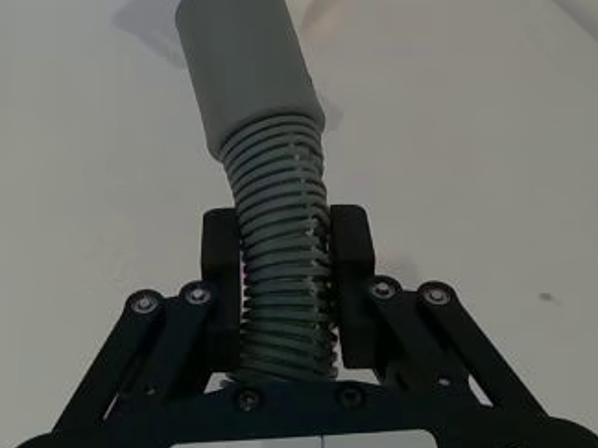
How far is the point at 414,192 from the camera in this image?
0.375m

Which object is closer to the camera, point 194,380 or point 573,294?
point 194,380

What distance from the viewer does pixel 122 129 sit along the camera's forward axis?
364 millimetres

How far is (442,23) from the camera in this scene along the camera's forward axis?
45.8 centimetres

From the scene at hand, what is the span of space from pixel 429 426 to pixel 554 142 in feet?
1.075

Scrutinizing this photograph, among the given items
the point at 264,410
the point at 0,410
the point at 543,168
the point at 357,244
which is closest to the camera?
the point at 264,410

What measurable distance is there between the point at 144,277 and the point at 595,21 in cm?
34.1

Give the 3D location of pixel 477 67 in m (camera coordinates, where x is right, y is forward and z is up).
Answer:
(0.107, 0.437, 0.095)

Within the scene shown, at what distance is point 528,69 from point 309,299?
330 mm

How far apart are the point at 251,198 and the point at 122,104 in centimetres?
23.1

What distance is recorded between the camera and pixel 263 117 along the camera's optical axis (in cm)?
16.9

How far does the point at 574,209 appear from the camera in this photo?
0.384m

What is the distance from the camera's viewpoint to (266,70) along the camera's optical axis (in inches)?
6.75

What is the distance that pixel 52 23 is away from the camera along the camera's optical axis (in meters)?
0.404

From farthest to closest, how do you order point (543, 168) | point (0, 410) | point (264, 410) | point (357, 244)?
point (543, 168) → point (0, 410) → point (357, 244) → point (264, 410)

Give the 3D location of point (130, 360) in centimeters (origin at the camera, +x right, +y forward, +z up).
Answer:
(-3.3, 14.1, -2.6)

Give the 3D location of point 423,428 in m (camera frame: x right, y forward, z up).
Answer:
(0.019, 0.115, -0.031)

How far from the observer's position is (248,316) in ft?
0.523

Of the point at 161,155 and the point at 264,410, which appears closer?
the point at 264,410

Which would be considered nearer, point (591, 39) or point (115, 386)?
point (115, 386)

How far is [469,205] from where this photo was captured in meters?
0.377

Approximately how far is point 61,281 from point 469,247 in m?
0.192

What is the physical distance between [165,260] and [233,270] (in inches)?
6.73
